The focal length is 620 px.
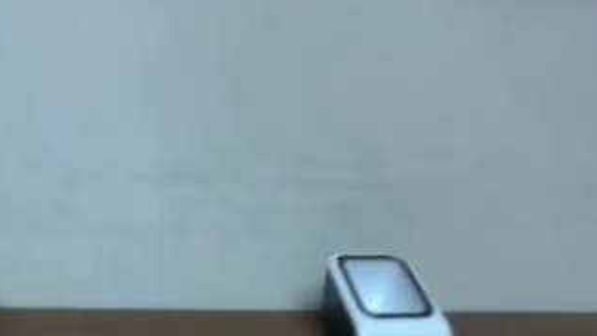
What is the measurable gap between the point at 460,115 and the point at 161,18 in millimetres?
310

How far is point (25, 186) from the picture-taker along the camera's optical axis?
21.49 inches

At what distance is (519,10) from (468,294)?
29.9 centimetres

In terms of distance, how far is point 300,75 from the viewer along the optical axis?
1.966ft

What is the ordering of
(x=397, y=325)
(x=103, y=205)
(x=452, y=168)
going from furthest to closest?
(x=452, y=168) → (x=103, y=205) → (x=397, y=325)

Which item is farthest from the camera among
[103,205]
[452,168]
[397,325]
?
[452,168]

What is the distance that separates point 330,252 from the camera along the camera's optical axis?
25.76 inches

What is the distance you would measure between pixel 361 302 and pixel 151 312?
220 millimetres

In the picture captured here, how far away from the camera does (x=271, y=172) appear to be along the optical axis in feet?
2.015

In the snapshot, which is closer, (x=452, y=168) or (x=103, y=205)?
(x=103, y=205)

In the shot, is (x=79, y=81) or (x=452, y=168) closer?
(x=79, y=81)

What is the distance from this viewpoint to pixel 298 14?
58.5 centimetres

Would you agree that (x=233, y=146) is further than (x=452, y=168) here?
No

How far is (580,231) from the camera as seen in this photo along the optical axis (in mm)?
736

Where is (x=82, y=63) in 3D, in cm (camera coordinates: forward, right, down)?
(53.7, -19.1, -9.2)

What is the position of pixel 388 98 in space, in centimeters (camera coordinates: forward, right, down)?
(63.0, 8.3, -6.5)

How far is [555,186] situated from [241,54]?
14.65 inches

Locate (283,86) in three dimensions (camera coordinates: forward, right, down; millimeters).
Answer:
(596, -17, -75)

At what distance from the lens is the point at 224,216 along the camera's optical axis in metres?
0.612

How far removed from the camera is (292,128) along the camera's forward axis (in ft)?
1.999

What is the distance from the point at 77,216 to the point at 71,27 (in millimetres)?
173

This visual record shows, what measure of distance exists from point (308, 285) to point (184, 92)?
0.241m

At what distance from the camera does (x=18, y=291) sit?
1.867 ft
